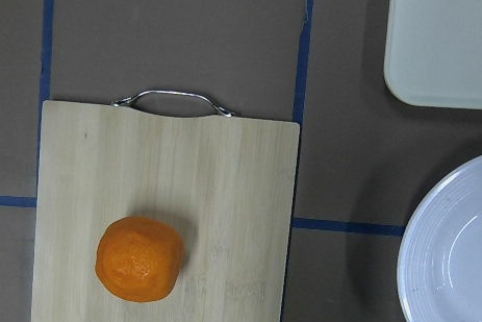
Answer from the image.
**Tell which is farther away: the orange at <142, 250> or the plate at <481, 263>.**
The plate.

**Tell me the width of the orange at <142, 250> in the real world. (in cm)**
7.1 cm.

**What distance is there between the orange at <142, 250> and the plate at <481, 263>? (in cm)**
31.7 cm.

